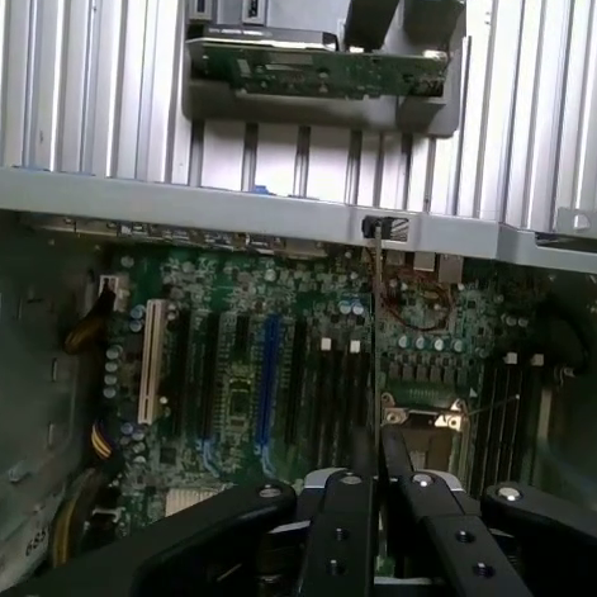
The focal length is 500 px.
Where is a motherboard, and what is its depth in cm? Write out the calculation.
Pixel: (237, 378)
Endpoints: (101, 389), (509, 396)
Size in pixels = sqrt((509 - 101)^2 + (396 - 389)^2) = 408 px
Real size: about 29.7 cm
Depth = focal length * real size / size in pixels = 500 * 29.7 / 408 = 36.4 cm
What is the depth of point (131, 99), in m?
0.365
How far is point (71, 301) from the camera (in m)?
0.312
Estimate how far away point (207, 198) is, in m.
0.206
